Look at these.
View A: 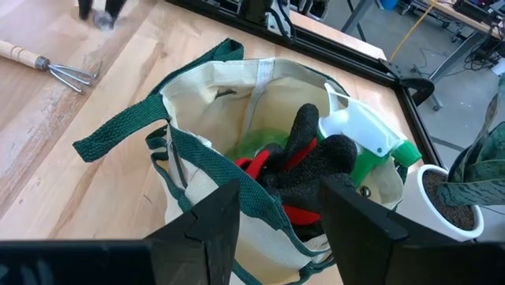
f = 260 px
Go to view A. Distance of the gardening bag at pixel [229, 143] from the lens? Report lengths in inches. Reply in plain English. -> 9.3 in.
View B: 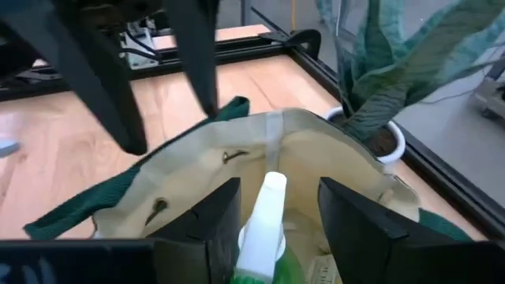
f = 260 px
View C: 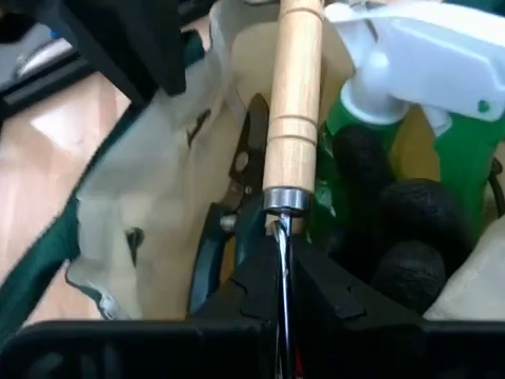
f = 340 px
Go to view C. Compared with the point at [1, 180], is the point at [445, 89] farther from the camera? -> no
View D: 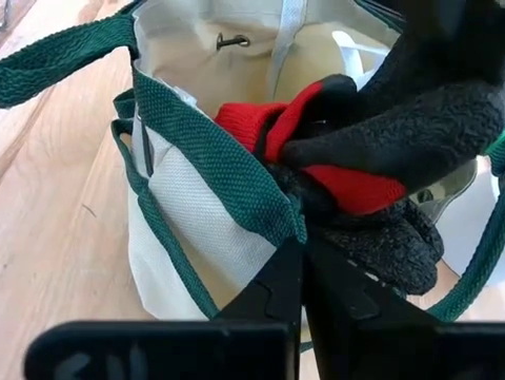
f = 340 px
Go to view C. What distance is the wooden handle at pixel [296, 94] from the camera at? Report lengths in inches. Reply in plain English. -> 4.4 in, roughly.
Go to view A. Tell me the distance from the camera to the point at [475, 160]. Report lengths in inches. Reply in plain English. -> About 10.4 in.
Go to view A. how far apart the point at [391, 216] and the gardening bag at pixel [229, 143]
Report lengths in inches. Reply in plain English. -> About 7.0 in.
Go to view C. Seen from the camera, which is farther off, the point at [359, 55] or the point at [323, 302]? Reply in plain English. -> My answer is the point at [359, 55].
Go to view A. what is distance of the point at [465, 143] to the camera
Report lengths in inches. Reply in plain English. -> The depth is 92.3 in.
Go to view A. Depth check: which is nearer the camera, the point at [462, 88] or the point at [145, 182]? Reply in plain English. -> The point at [145, 182] is the nearer one.
